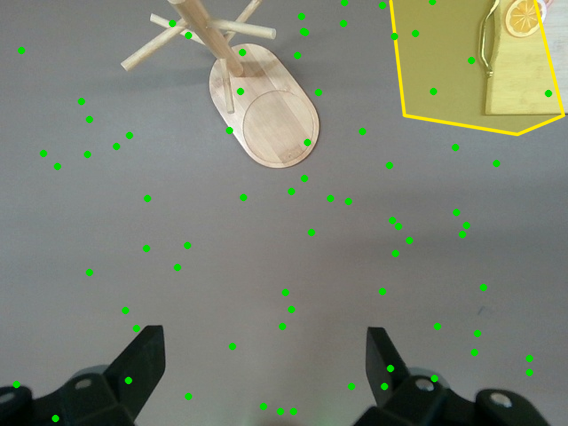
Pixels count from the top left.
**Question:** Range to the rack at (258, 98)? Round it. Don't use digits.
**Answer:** Fifty-seven centimetres.

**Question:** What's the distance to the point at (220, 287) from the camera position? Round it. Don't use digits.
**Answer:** Sixty-four centimetres.

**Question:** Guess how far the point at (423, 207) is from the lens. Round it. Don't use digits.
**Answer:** Sixty centimetres.

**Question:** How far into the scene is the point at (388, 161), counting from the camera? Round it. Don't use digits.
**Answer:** Fifty-nine centimetres.

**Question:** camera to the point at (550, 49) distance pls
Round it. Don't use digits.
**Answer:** Fifty-four centimetres.

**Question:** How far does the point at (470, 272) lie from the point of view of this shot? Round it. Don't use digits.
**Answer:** Sixty-two centimetres.

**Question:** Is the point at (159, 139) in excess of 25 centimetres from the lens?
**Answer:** Yes.

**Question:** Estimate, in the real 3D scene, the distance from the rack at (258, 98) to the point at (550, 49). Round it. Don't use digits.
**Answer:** Forty-seven centimetres.

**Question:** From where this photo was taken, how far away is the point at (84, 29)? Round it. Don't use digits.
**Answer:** Fifty-seven centimetres.

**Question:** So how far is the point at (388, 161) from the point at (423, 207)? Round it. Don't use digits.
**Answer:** Ten centimetres.

